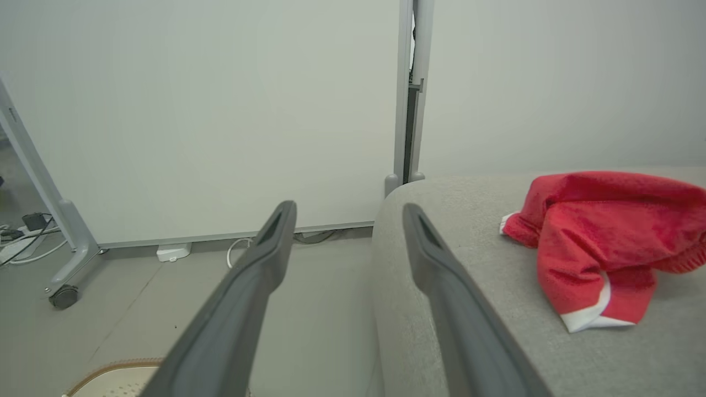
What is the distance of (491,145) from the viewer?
77.6cm

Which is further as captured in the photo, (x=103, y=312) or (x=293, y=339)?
(x=103, y=312)

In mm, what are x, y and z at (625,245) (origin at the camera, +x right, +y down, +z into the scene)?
(232, 41, 213)

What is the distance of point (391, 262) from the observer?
0.39m

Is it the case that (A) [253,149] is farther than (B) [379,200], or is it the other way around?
(B) [379,200]

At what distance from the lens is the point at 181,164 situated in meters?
0.72

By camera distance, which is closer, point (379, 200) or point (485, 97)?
point (485, 97)

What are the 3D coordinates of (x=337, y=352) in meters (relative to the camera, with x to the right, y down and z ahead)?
(-0.027, 0.338, 0.579)

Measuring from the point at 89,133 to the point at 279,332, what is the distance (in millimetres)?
699

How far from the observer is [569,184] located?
0.837 ft

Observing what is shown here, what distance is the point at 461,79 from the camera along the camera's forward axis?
0.68m

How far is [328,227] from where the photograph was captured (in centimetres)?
86.8

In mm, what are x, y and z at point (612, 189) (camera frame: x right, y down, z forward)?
(240, -7, 234)

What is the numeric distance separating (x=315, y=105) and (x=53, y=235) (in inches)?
47.69

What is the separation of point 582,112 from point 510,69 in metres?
0.28

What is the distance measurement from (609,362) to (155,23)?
0.89 meters

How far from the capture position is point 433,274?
0.08m

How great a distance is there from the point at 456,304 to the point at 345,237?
87.2 centimetres

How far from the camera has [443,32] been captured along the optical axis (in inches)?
24.51

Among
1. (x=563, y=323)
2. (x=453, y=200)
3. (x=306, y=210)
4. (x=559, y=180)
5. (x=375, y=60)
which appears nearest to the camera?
(x=563, y=323)

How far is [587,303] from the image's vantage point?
0.21 m

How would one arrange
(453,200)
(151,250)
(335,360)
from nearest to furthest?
(453,200) < (335,360) < (151,250)

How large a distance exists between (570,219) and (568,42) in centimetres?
67.2
